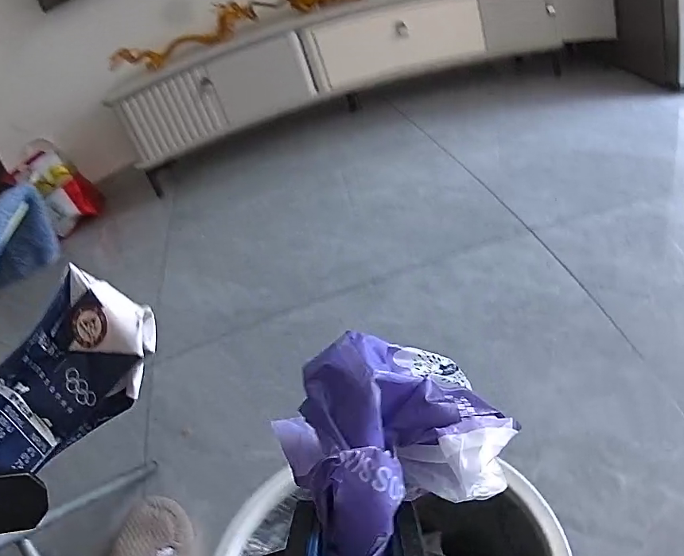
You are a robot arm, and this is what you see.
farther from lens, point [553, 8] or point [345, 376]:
point [553, 8]
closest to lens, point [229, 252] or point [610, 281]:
point [610, 281]
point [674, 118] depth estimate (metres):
1.21
